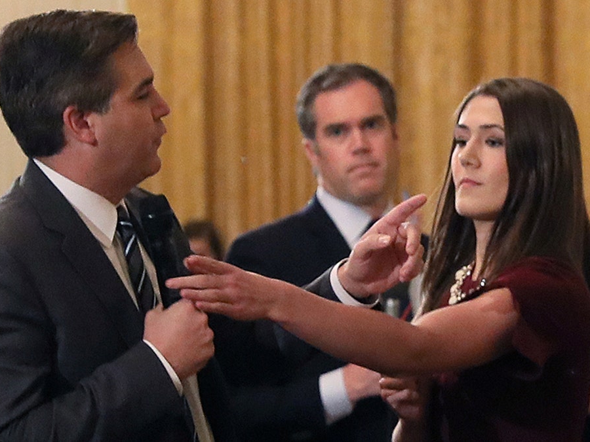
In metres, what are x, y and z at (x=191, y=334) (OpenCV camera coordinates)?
(-0.18, 0.20, 4.54)

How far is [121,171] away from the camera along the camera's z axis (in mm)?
4971

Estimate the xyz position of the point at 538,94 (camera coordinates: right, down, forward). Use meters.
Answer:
(0.50, -0.26, 5.28)

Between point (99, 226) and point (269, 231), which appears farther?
point (269, 231)

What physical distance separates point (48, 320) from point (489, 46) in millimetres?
7453

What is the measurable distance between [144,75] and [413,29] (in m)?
6.95

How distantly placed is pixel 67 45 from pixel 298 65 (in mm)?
7285

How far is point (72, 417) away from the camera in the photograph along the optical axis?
432cm

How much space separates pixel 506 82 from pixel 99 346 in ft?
3.99

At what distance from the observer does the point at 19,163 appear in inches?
490

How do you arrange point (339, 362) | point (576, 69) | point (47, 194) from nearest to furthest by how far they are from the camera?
point (47, 194) < point (339, 362) < point (576, 69)

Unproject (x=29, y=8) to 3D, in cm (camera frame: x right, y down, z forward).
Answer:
(-127, -102, 1241)

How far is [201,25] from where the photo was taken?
11943 millimetres

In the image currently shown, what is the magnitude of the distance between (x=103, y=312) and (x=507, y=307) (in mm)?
800

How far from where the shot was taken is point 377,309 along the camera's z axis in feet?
18.6

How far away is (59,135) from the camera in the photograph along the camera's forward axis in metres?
4.90

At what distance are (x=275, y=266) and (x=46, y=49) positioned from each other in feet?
8.19

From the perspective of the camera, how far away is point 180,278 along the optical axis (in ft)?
14.7

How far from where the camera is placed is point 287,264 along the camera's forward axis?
7.23 meters

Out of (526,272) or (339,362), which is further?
(339,362)

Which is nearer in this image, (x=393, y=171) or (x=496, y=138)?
(x=496, y=138)

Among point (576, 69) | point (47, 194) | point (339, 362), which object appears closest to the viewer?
point (47, 194)

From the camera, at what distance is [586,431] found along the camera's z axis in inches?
355
